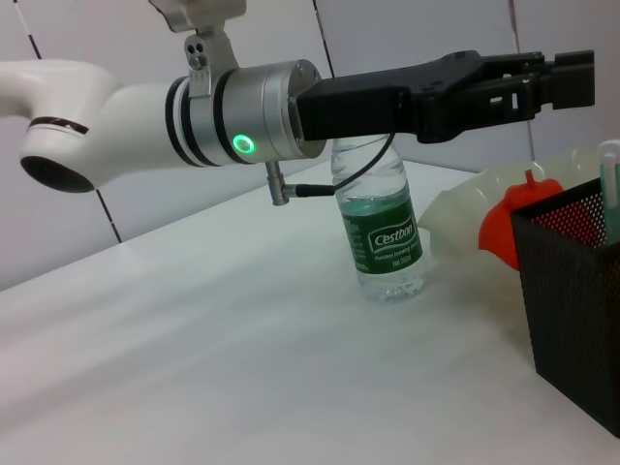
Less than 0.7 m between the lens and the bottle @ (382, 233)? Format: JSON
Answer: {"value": true}
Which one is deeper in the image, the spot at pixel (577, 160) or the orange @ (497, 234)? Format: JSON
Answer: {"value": "spot at pixel (577, 160)"}
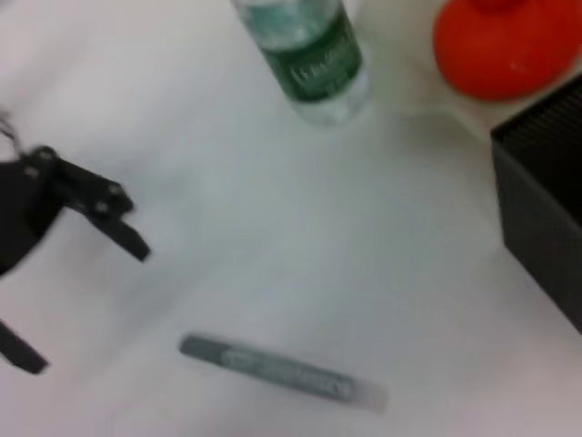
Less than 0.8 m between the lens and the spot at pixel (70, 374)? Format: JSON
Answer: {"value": true}
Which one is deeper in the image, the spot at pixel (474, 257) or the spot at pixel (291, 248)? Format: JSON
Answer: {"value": "spot at pixel (291, 248)"}
